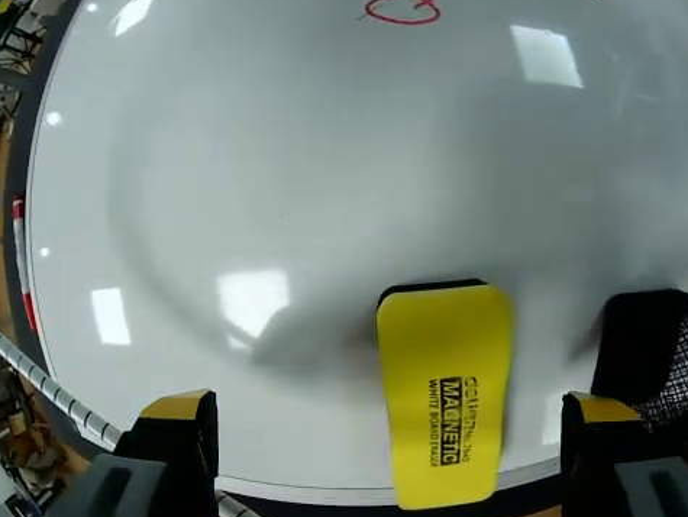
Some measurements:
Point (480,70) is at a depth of 0.114 m.
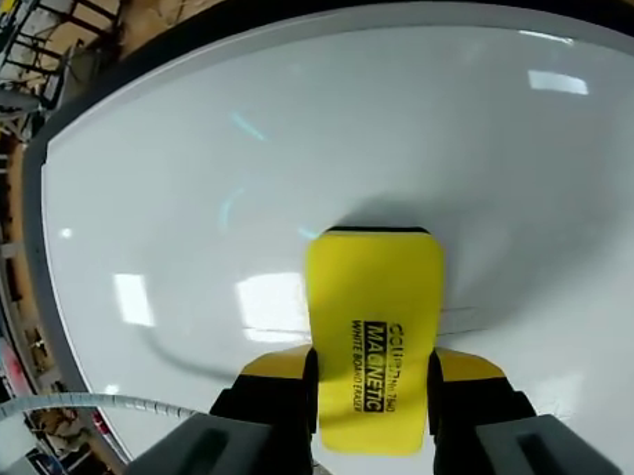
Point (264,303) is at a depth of 0.145 m.
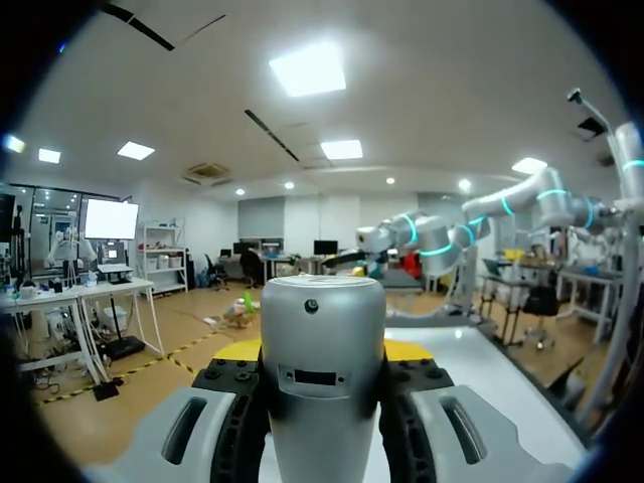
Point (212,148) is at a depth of 2.782 m.
